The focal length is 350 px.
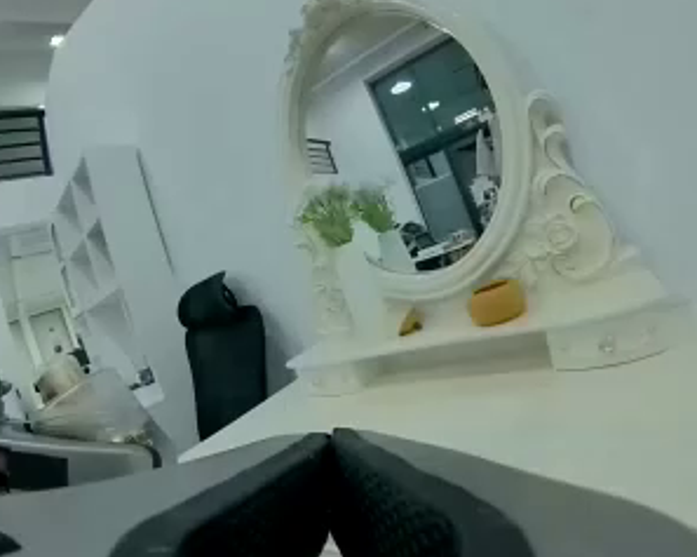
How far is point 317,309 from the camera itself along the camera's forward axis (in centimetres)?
87.2

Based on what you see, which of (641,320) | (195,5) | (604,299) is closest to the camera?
(641,320)

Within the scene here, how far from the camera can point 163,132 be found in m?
1.33

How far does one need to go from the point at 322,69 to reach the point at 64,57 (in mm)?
3059

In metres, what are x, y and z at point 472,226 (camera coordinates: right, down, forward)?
(0.251, -0.102, 0.688)

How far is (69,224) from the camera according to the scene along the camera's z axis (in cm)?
165.7

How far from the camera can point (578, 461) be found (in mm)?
316

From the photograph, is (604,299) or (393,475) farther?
(604,299)

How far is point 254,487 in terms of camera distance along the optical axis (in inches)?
2.97

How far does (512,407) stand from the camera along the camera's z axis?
1.519ft

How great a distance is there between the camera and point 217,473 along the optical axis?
8.2 cm

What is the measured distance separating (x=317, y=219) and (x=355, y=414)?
1.244ft

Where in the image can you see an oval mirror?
(430, 158)

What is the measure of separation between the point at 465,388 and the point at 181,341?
4.148 feet

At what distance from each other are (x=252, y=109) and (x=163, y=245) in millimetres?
865

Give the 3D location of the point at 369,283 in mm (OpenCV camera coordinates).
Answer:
(41, 9, 687)

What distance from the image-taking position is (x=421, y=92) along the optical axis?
66.3 cm

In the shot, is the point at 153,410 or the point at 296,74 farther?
the point at 153,410
